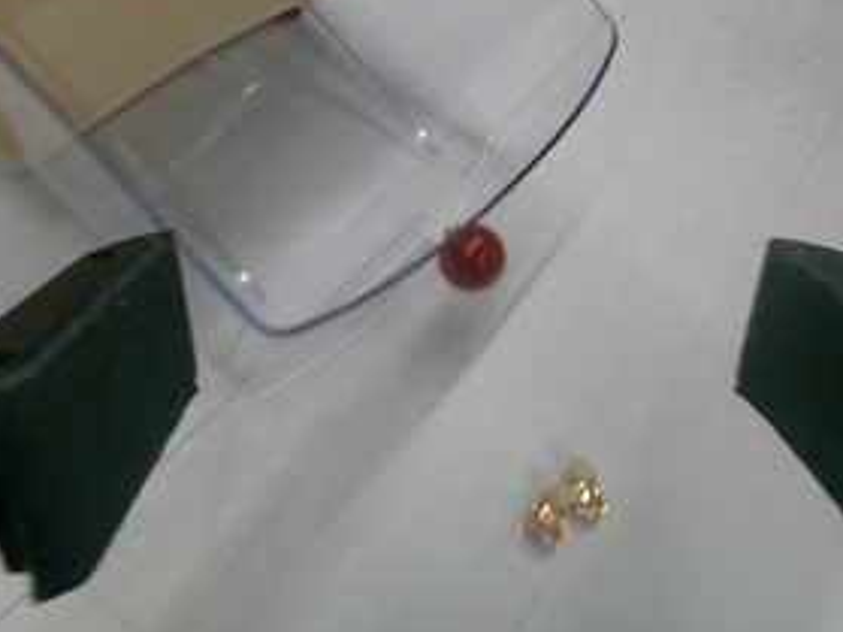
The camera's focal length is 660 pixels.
the red ball knob near 472,258 grasp width - 16mm.
the red ball knob near 472,258 depth from viewpoint - 163mm.
